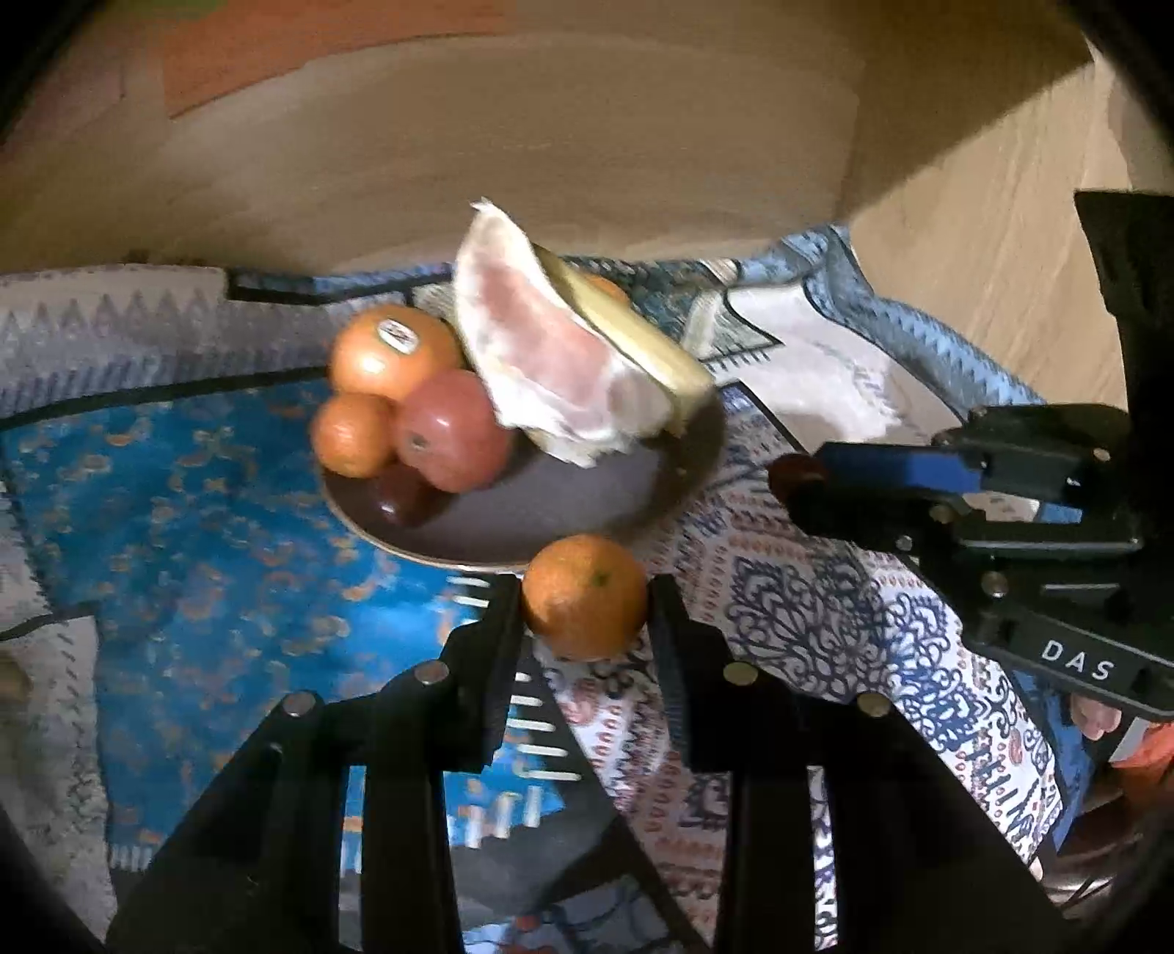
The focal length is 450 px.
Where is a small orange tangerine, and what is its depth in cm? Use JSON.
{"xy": [585, 593], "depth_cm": 10.3}
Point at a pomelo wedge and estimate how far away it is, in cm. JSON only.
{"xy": [558, 368], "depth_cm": 14.4}
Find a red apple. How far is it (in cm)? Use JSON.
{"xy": [456, 430], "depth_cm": 16.1}
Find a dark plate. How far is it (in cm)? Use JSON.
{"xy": [558, 514], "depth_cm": 17.6}
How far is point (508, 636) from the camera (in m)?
0.092
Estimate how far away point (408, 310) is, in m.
0.195
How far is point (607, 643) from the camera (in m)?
0.105
